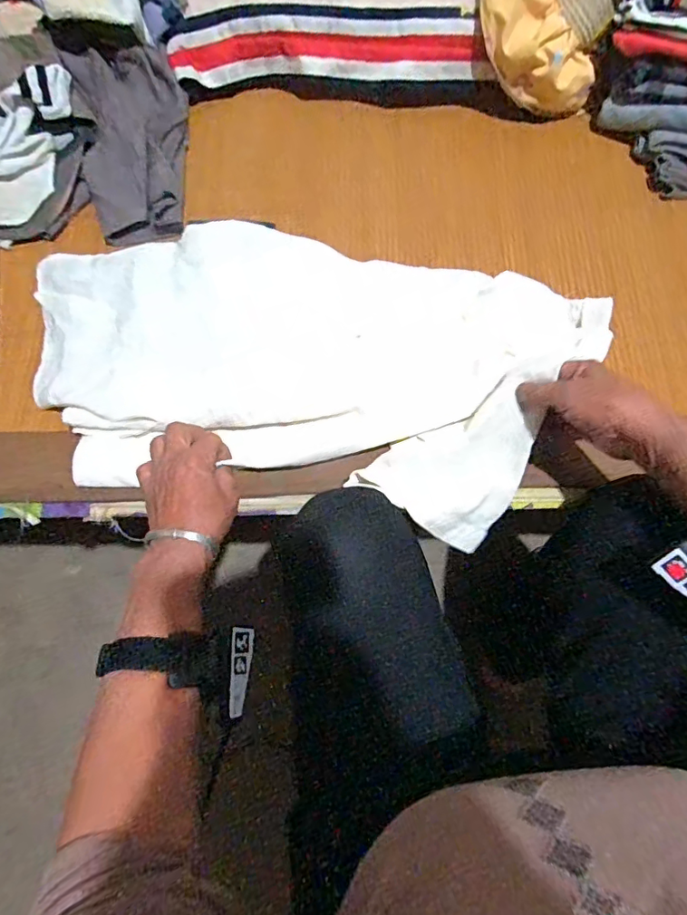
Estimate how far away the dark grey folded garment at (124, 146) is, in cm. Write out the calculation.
Edge pixels: (119, 50), (154, 241)
True size ≈ 23.0 cm
Size in the image = √((154 − 119)² + (241 − 50)²) = 194 px
Focal length ≈ 510 px
Distance = focal length × true size / size in the image = 510 × 23.0 / 194 = 60.5 cm
